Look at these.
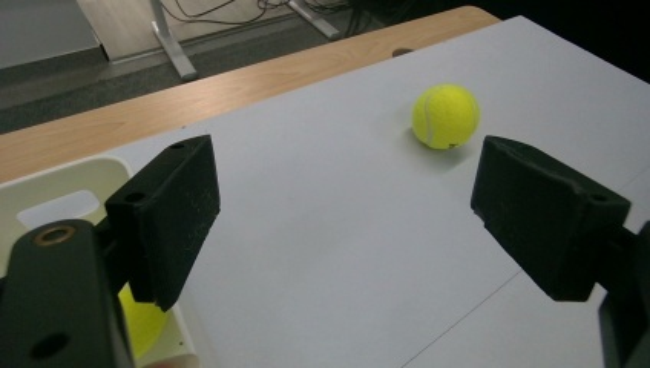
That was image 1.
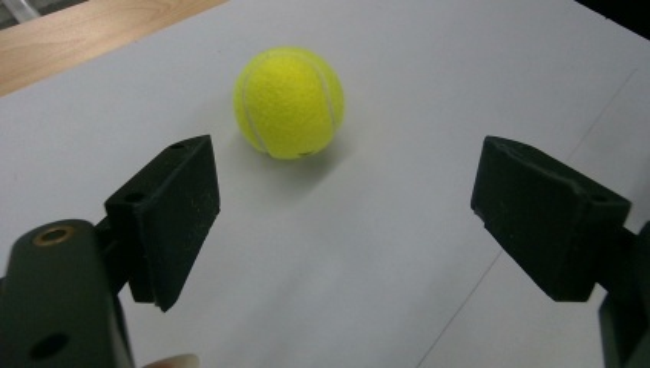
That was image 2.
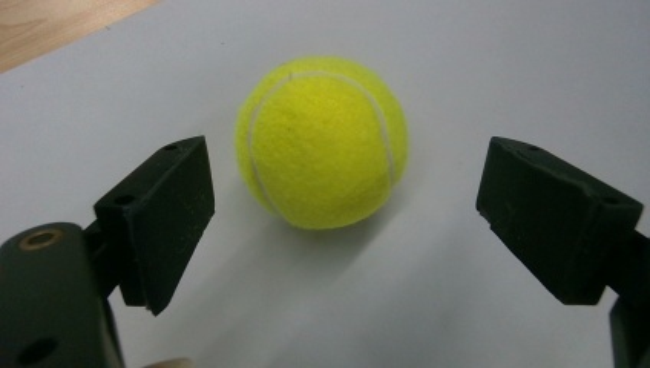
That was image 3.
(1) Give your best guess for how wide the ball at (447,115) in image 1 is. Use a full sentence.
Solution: A gripper closing on the ball at (447,115) in image 1 needs an opening of about 2.5 in.
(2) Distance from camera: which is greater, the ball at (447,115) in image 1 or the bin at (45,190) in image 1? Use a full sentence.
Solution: Checking the ball at (447,115) in image 1 against the bin at (45,190) in image 1, the farther from the camera turns out to be the ball.
